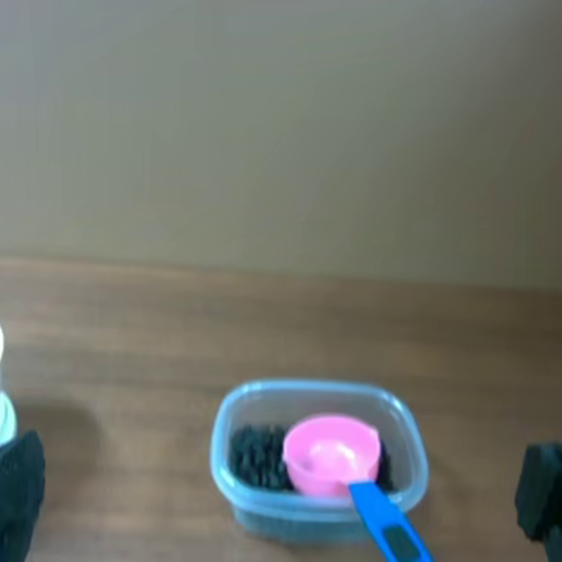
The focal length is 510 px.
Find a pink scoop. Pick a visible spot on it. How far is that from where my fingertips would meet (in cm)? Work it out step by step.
Where the fingertips would meet: pixel (288, 465), depth ≈ 9.5 cm
Pink scoop: pixel (331, 451), depth ≈ 40.9 cm
Forward = object depth - fingertip depth = 40.9 - 9.5 = 31.4 cm
Right of the fingertips ≈ 3.4 cm
Down from the fingertips ≈ 10.4 cm
Total distance = sqrt(forward^2 + right^2 + down^2) = sqrt(31.4^2 + 3.4^2 + 10.4^2) = 33.3 cm
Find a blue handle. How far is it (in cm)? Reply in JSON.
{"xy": [394, 533], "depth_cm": 30.9}
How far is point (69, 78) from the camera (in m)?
0.58
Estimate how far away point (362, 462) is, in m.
0.40
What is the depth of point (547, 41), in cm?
58.0
